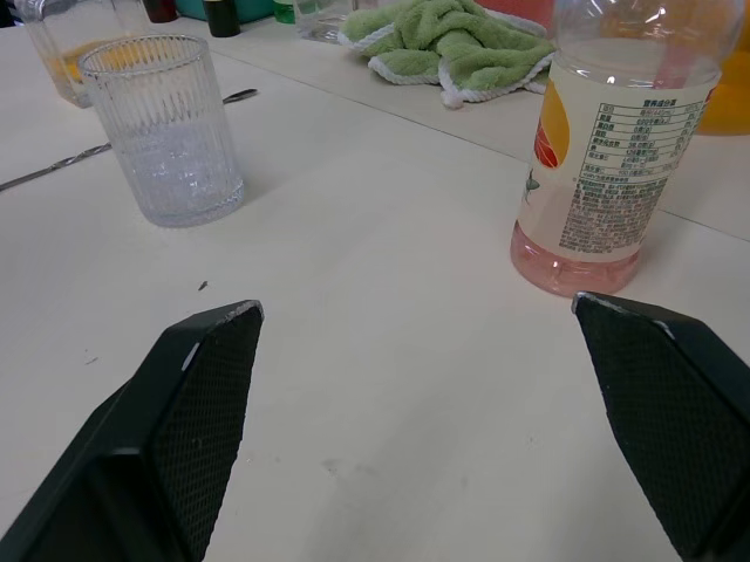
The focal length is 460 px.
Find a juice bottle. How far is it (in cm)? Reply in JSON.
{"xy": [636, 64], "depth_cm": 15.3}
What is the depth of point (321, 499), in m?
0.159
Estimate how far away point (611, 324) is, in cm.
8.8
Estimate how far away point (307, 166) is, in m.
0.332
